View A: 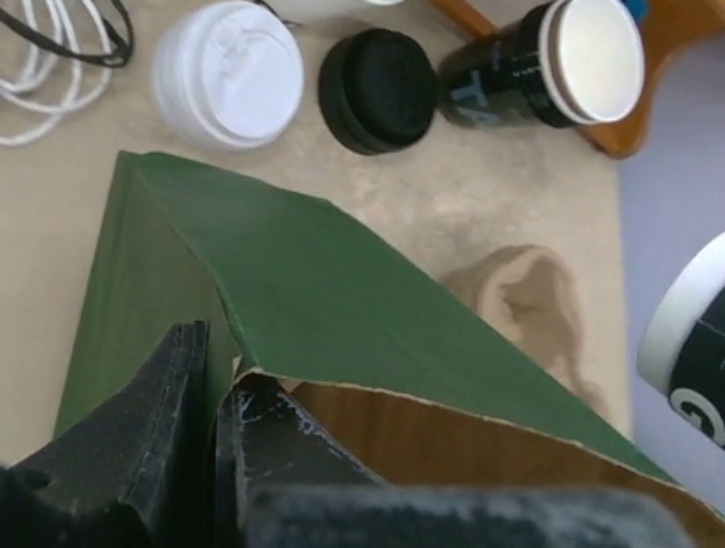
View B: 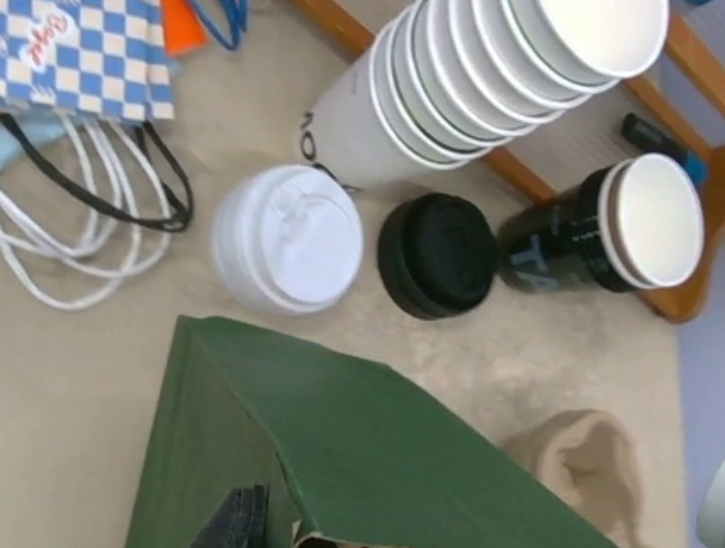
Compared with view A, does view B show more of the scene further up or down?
up
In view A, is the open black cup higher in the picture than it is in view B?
yes
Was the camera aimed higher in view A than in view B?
no
